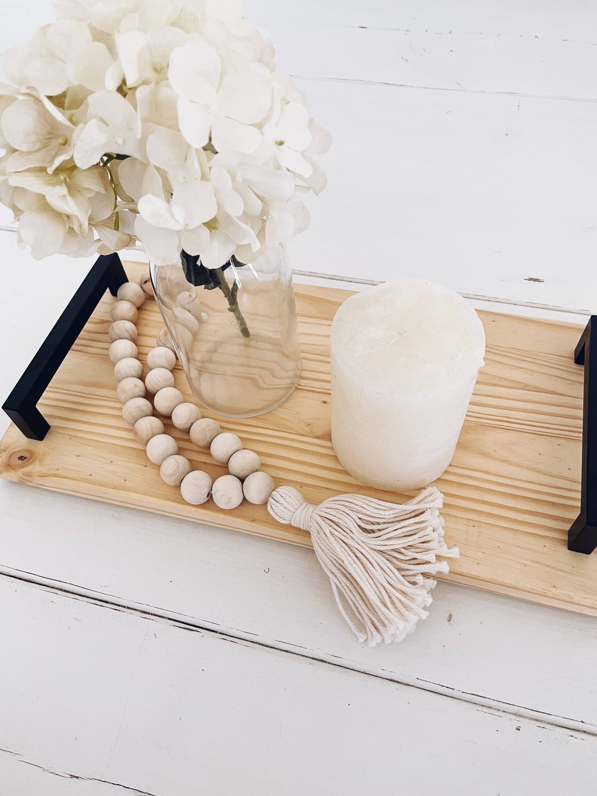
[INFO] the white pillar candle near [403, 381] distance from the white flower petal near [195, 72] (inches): 6.6
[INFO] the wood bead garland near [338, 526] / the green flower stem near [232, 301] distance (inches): 5.2
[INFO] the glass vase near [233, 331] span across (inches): 2.8
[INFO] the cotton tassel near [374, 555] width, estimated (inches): 3.0
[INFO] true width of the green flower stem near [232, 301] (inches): 0.2
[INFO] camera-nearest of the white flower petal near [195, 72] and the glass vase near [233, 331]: white flower petal
